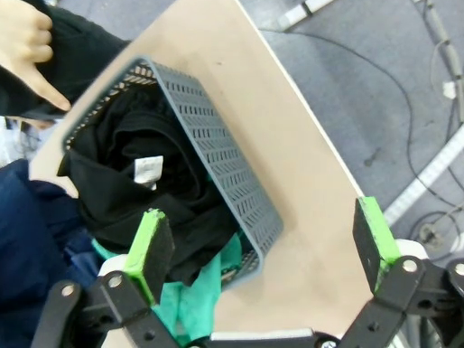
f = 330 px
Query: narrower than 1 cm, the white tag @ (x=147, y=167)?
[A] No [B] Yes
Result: A
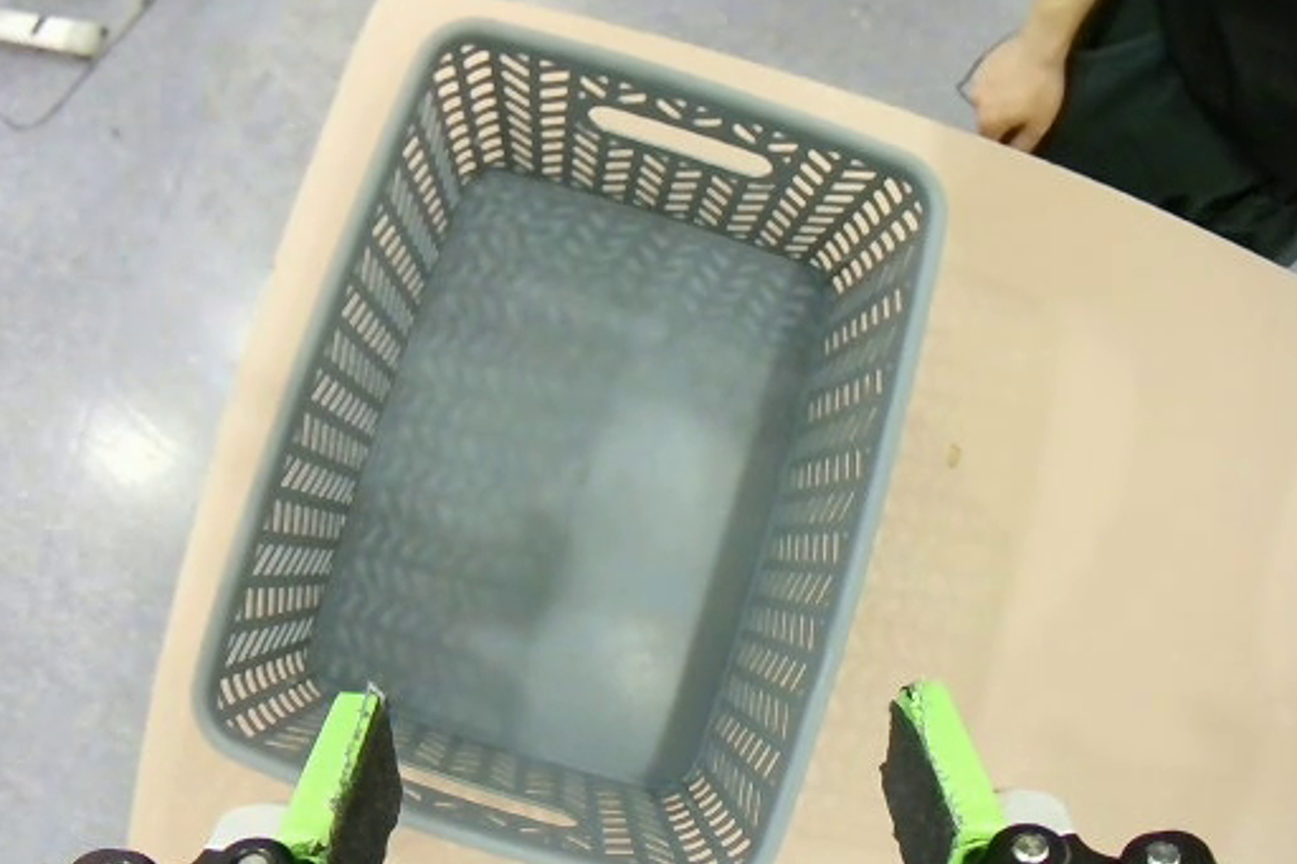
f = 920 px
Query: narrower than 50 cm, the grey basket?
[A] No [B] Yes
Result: B
